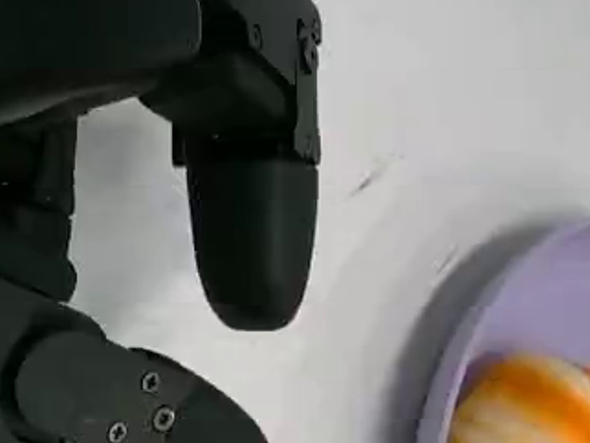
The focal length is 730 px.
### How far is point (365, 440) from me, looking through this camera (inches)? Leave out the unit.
9.4

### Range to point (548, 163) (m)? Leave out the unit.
0.296

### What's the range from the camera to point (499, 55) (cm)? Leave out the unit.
28.3

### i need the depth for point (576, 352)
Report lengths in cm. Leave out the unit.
29.3

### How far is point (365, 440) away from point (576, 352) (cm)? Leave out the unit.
10.3

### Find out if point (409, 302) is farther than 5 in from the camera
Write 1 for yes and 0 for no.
1

